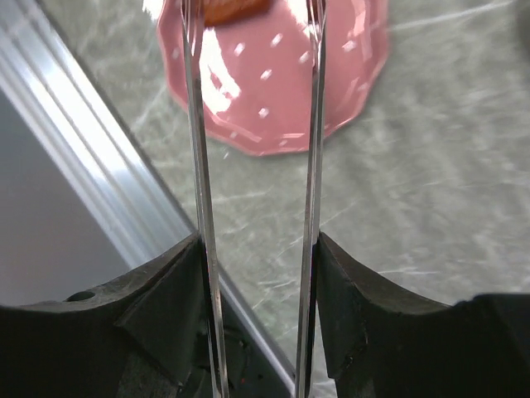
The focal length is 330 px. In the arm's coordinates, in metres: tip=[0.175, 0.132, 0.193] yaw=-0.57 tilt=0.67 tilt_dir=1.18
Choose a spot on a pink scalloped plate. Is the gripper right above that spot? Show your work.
Pink scalloped plate: pixel (257, 58)
Going straight down, the gripper lands at: (293, 175)
Gap right in the picture ≈ -0.033 m
Gap up in the picture ≈ 0.108 m
Picture right, in the arm's axes = (cos(yaw), sin(yaw)) = (cos(-0.57), sin(-0.57)) = (0.842, -0.540)
Picture up, in the arm's axes = (-sin(yaw), cos(yaw)) = (0.540, 0.842)
Move = gap right · picture right + gap up · picture up = -0.033 · (0.842, -0.540) + 0.108 · (0.540, 0.842) = (0.031, 0.109) m
Goal = tip + move = (0.175, 0.132) + (0.031, 0.109) = (0.206, 0.241) m
Length of the move = √(0.031² + 0.109²) = 0.113 m
Lined up (within 0.02 m)? 0.113 ≥ 0.02, so no
